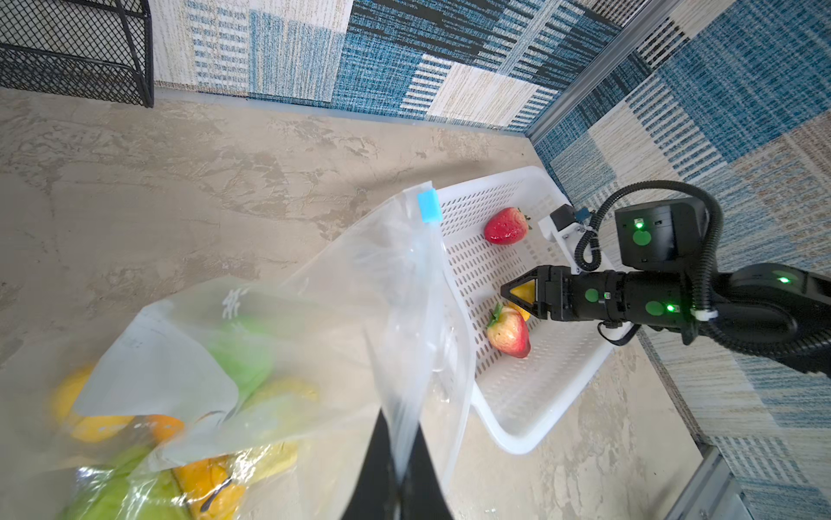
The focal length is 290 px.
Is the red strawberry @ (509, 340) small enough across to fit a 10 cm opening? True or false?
True.

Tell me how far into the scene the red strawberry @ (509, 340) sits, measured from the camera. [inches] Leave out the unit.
16.0

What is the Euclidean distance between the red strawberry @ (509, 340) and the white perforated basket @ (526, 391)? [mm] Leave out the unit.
70

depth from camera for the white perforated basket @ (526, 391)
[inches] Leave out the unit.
13.8

